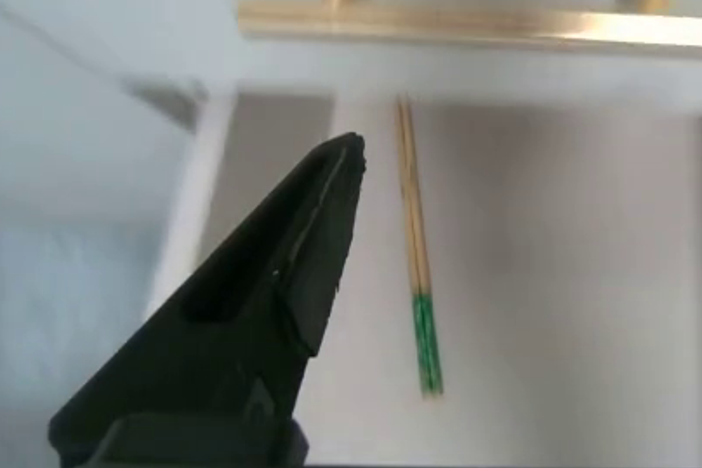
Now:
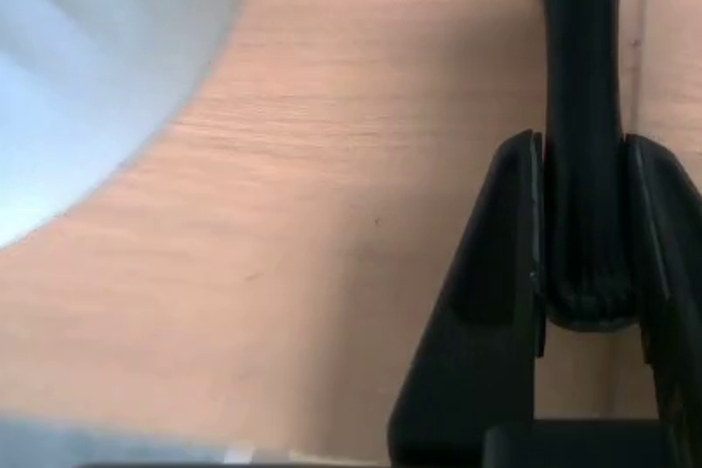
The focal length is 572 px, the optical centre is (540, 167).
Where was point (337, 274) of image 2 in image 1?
out of view
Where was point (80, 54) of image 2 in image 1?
out of view
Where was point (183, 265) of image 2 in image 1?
out of view
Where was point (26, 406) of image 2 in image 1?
out of view
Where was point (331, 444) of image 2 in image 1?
out of view
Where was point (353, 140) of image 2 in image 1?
out of view
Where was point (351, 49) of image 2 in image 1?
out of view
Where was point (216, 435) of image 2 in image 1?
out of view
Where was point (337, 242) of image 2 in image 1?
out of view
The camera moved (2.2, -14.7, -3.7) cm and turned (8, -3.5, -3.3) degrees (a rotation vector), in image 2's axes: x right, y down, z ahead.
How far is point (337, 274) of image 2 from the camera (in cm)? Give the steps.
Same point in image 1: out of view, so can't triangulate
Estimated depth ≈ 13.1 cm
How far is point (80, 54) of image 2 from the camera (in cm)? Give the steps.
Same point in image 1: out of view, so can't triangulate
Estimated depth ≈ 12.3 cm
